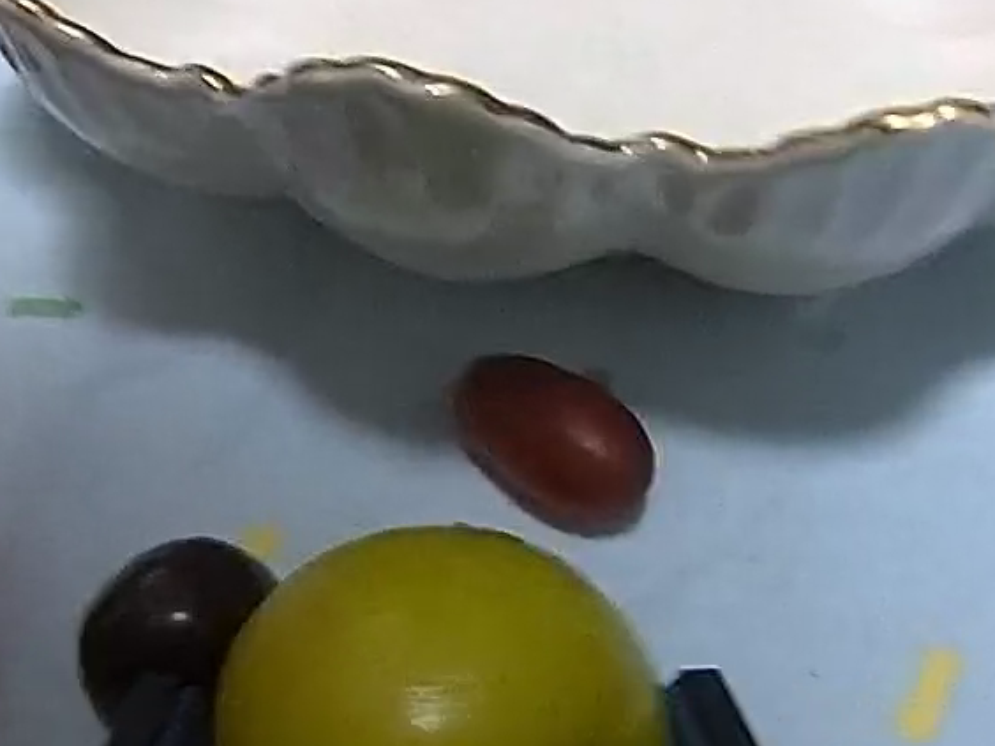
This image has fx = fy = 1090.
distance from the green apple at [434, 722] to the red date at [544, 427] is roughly 6.6 cm
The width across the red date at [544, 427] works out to 2.1 cm.
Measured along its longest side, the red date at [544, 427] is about 3.4 cm.
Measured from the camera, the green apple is 9.4 cm away.
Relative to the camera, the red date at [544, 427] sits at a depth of 15.3 cm.
